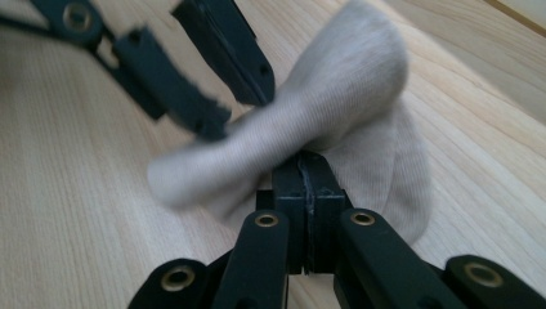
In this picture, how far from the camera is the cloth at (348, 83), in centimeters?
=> Roughly 6.8 centimeters.
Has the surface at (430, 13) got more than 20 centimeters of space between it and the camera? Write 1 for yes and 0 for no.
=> 0
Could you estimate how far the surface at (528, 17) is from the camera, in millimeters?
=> That's 142 millimeters.
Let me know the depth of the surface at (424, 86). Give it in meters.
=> Estimated at 0.135 meters.
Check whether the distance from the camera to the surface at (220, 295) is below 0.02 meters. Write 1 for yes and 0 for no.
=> 0
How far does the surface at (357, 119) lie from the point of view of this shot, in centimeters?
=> About 7.7 centimeters.
